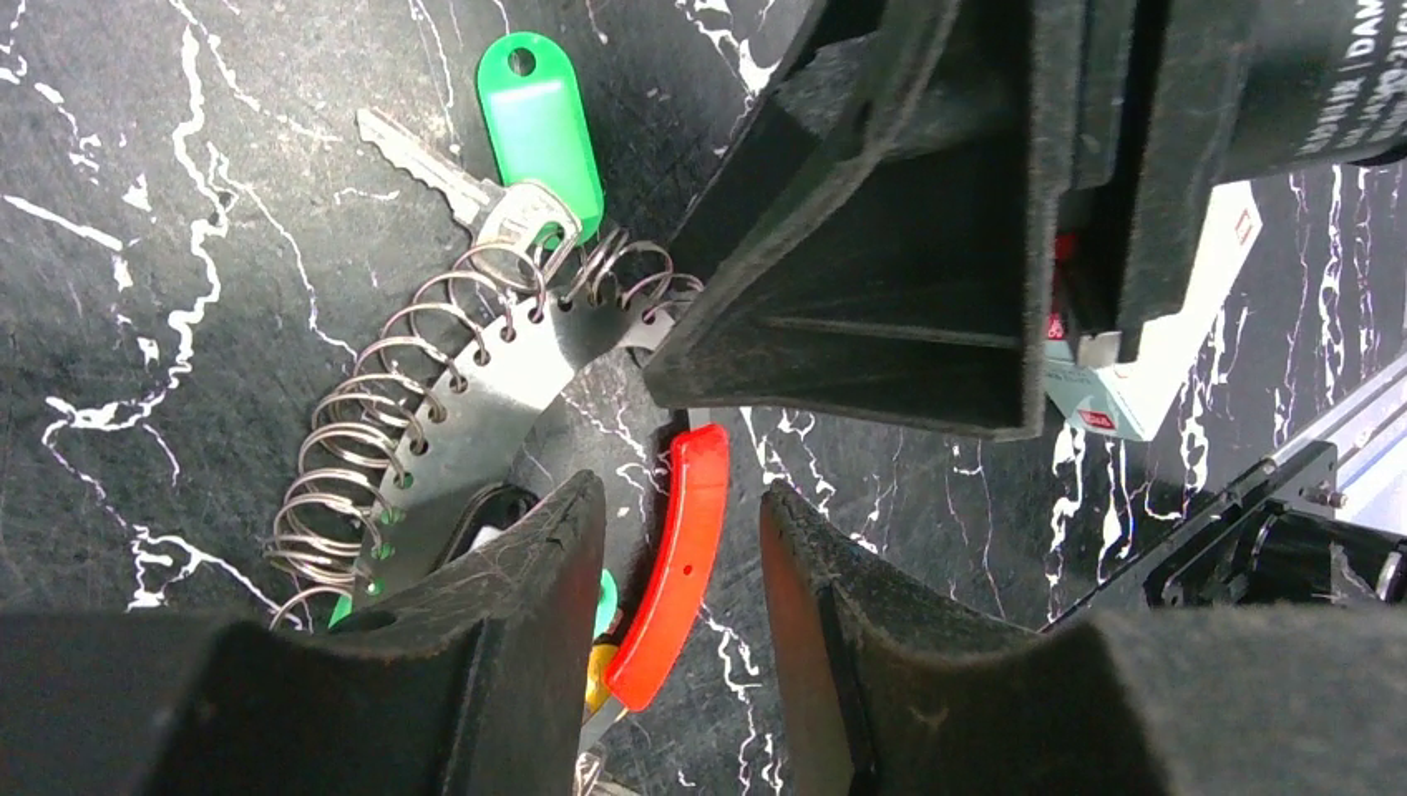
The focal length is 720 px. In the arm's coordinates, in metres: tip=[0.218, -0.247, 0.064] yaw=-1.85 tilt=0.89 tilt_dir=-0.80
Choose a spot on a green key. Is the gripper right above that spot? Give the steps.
Green key: pixel (530, 95)
Spot straight below the gripper: (586, 450)
Gap right in the image ≈ -0.015 m
Gap up in the image ≈ 0.086 m
Image right, in the arm's axes = (cos(yaw), sin(yaw)) = (cos(-1.85), sin(-1.85)) = (-0.276, -0.961)
Image up, in the arm's axes = (-sin(yaw), cos(yaw)) = (0.961, -0.276)
Move = gap right * image right + gap up * image up = -0.015 * (-0.276, -0.961) + 0.086 * (0.961, -0.276) = (0.087, -0.009) m
New position = tip + move = (0.218, -0.247) + (0.087, -0.009) = (0.305, -0.256) m
Length of the move = sqrt(0.087^2 + (-0.009)^2) = 0.087 m
Lined up (within 0.02 m)? 0.087 >= 0.02, so no
